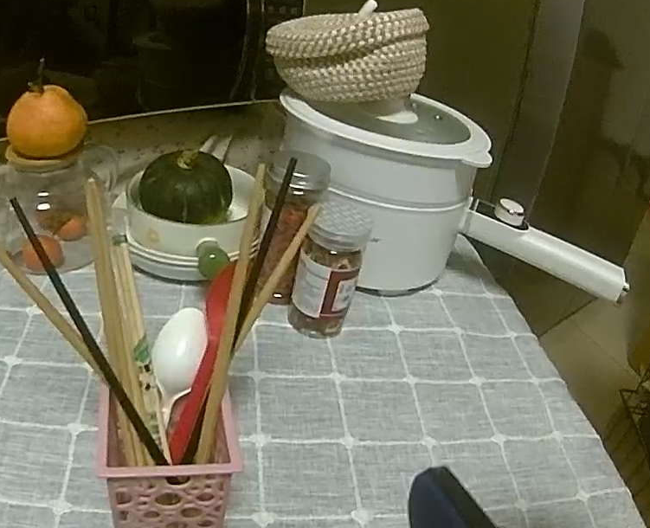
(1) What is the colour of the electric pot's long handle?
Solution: The long handle of the electric pot is white.
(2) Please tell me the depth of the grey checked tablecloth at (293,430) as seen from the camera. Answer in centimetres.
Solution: Approx. 41.1 cm
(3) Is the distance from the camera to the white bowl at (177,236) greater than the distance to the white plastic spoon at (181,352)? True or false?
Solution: True
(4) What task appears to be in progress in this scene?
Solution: Possibly handling tabletop kitchen items; the exact task is unclear.
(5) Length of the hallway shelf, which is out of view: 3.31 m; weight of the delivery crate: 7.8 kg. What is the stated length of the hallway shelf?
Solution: The stated length of the hallway shelf is 3.31 m.
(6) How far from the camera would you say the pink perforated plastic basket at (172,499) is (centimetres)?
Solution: Approx. 26.4 cm
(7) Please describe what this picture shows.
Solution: The picture shows a cloth-covered table holding a basket of chopsticks and spoons, glass jars, a bowl with a dark green squash-like item, and an electric pot with a woven basket on its lid.
